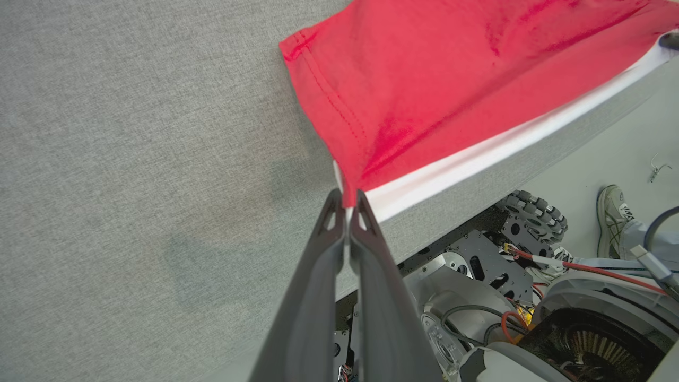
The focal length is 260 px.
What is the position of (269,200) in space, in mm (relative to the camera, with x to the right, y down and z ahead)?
(-51, 13, 194)

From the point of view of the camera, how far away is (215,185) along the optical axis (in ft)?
0.598

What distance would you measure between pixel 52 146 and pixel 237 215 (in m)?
0.122

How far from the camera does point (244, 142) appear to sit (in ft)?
0.605

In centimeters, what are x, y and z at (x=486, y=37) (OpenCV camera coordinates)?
(12.4, -12.1, 21.3)

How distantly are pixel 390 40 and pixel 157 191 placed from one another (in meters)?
0.196

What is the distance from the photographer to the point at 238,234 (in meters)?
0.191

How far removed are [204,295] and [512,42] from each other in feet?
1.066

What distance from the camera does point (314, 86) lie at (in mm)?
174

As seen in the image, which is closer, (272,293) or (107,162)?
(107,162)

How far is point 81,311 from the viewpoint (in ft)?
0.552

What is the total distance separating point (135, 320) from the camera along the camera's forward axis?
0.179 meters

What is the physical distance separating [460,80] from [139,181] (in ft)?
0.806

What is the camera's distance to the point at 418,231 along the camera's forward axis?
9.34 inches

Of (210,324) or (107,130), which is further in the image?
(210,324)

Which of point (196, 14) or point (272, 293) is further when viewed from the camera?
point (272, 293)

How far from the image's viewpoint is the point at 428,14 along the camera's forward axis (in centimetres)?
20.4

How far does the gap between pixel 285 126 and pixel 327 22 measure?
83 mm

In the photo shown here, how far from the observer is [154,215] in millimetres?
174

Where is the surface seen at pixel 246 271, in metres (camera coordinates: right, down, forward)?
(-0.070, 0.068, 0.197)

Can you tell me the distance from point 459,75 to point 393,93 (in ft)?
0.203
